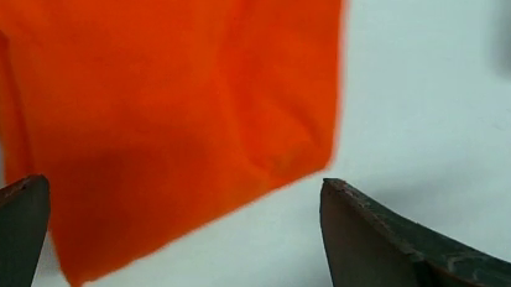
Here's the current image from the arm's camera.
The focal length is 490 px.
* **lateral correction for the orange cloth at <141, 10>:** left
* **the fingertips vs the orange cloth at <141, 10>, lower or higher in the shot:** lower
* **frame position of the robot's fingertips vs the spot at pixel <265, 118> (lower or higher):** lower
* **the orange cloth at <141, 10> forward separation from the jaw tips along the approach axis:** 124 mm
